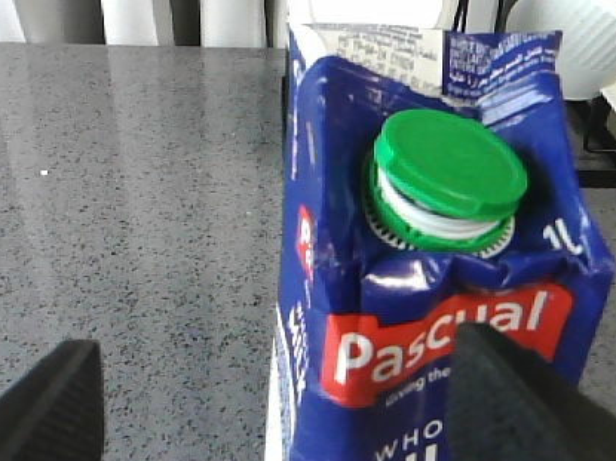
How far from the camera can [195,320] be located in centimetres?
37.1

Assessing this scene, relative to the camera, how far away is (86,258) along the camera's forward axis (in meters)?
0.41

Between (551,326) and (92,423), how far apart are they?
3.44 inches

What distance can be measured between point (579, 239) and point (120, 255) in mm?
316

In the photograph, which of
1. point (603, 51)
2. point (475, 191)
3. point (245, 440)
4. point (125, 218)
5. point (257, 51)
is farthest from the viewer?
point (257, 51)

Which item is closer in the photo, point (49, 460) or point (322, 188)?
point (49, 460)

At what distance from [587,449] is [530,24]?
38.8 cm

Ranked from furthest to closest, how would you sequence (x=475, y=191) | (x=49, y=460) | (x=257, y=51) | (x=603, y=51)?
(x=257, y=51) > (x=603, y=51) > (x=475, y=191) > (x=49, y=460)

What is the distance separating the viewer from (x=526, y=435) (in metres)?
0.09

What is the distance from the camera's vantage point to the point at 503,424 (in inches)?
3.72

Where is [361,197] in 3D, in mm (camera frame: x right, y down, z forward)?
(10, -6, 141)

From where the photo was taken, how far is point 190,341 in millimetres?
361

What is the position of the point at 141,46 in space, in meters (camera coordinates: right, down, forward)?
(-0.144, -0.159, 0.622)

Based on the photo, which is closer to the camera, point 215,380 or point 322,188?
point 322,188

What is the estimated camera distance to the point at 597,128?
0.51 m

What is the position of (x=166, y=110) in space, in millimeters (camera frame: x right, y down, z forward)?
(-105, -90, 537)

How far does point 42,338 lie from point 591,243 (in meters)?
0.29

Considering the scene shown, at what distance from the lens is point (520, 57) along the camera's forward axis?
6.45 inches

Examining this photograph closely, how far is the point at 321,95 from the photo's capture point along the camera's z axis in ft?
0.48

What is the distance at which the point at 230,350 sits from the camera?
1.173 feet

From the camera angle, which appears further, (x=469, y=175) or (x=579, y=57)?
(x=579, y=57)

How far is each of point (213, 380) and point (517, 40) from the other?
0.23 m
